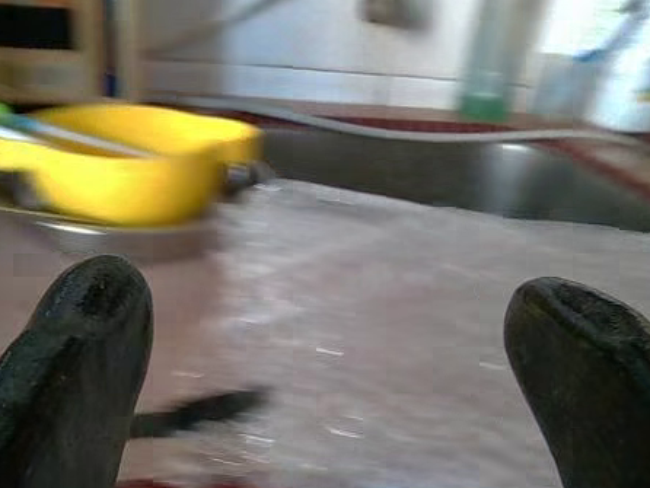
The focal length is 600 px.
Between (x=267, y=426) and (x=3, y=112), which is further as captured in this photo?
(x=3, y=112)

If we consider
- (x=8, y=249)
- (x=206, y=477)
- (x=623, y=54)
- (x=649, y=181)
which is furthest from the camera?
(x=623, y=54)

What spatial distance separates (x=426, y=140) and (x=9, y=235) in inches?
18.64

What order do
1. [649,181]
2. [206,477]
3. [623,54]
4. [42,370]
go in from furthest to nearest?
[623,54]
[649,181]
[206,477]
[42,370]

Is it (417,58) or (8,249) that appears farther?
(417,58)

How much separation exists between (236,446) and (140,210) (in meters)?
0.15

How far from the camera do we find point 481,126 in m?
0.72

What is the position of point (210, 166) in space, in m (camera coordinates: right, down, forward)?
(-0.065, -0.043, 0.334)

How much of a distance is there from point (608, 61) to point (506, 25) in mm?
166

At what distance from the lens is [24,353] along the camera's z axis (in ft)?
0.22

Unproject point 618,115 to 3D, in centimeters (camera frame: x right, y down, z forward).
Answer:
(36.8, -16.0, 76.5)

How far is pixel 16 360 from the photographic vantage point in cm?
6.6

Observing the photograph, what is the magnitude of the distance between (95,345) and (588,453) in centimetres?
6.7

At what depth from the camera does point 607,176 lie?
615mm

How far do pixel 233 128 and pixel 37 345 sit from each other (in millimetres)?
316

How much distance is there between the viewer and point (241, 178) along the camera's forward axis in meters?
0.36

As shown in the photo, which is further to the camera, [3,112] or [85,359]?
[3,112]

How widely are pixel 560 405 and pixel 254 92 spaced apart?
0.66 meters

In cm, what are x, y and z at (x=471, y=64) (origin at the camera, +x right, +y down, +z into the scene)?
(17.1, -20.9, 71.2)

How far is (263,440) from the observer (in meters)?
0.20

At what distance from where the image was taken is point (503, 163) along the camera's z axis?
27.85 inches

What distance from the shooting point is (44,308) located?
0.262ft

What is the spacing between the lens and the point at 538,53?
785 mm
